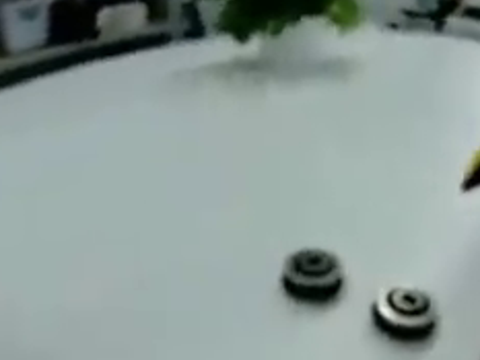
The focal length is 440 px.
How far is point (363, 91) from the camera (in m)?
0.801
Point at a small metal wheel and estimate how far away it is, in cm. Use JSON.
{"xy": [314, 274], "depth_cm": 30.0}
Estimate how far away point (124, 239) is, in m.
0.368
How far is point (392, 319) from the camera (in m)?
0.263
